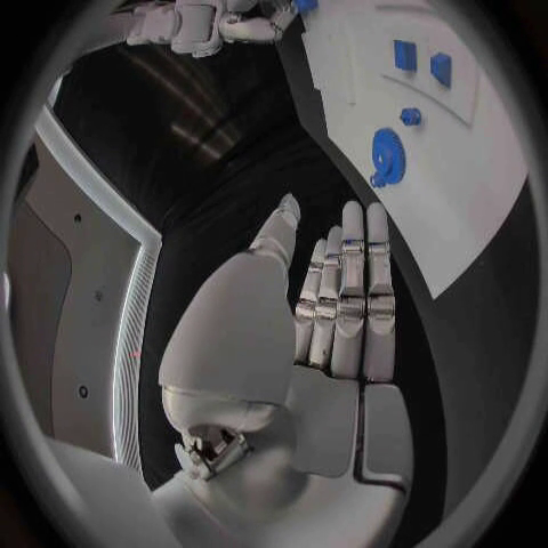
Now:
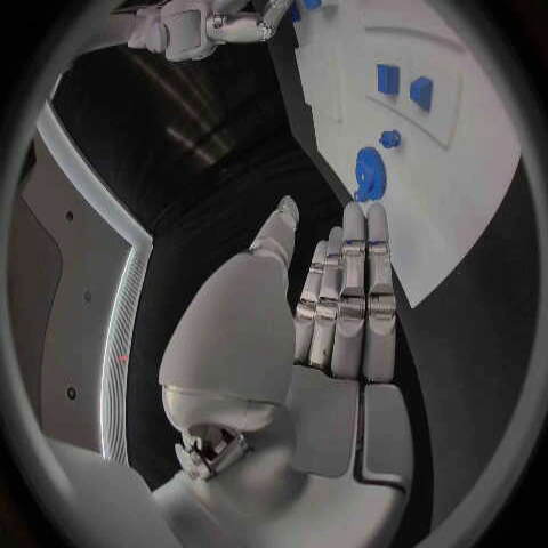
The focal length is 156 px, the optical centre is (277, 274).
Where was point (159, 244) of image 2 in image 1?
[168, 241]
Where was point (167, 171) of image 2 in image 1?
[173, 169]
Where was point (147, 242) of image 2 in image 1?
[156, 240]
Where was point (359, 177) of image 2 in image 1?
[376, 160]
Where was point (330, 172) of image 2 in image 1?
[342, 159]
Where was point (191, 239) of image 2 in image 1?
[200, 234]
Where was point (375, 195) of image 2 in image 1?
[393, 179]
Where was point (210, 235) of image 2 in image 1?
[219, 230]
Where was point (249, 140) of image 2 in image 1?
[255, 133]
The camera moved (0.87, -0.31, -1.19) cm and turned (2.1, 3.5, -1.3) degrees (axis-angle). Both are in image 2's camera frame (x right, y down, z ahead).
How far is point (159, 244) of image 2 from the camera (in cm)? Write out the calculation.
In image 1: (168, 241)
Lens distortion: too large to triangulate
Estimated depth ≈ 117.5 cm
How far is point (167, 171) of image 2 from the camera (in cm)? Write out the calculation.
In image 1: (173, 169)
Lens distortion: too large to triangulate
Estimated depth ≈ 93.4 cm
